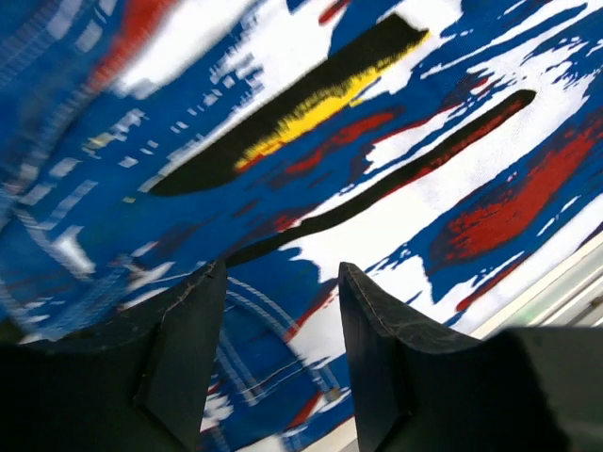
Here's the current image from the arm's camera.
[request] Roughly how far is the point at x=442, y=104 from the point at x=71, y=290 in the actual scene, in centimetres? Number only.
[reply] 21.3
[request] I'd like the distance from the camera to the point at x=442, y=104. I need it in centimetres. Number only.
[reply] 19.2
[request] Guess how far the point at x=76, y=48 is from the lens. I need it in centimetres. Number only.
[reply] 16.1
